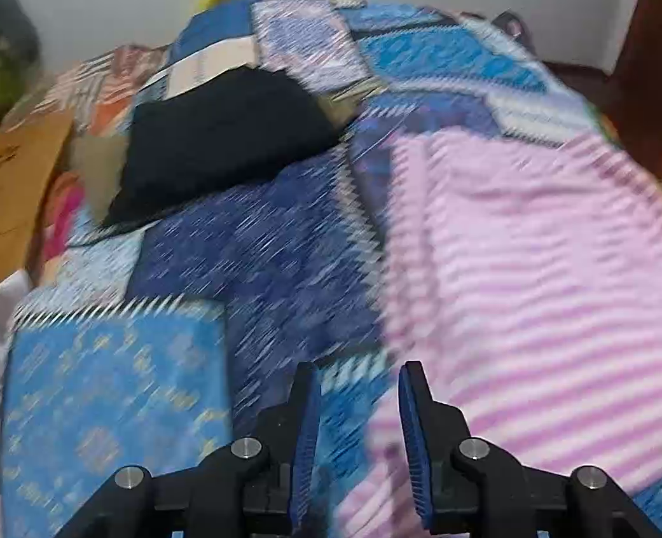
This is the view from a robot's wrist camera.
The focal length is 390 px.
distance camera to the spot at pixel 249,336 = 26 centimeters
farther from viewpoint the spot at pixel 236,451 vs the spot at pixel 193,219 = the spot at pixel 193,219
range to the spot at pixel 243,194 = 37 centimeters
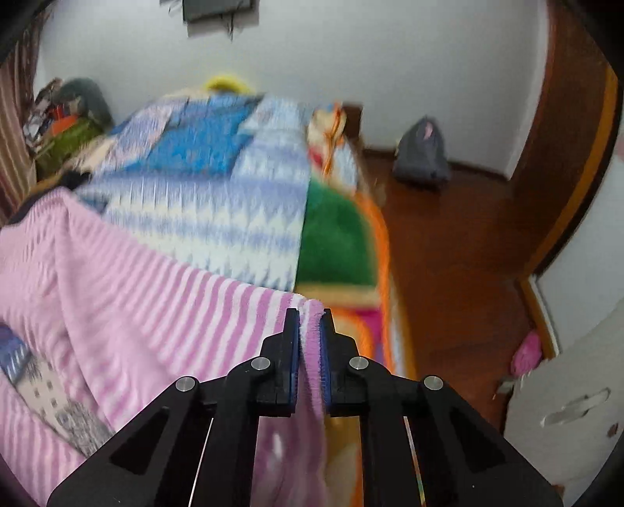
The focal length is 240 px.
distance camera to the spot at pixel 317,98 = 119 centimeters
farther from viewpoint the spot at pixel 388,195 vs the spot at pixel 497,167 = the spot at pixel 497,167
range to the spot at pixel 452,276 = 82 centimeters
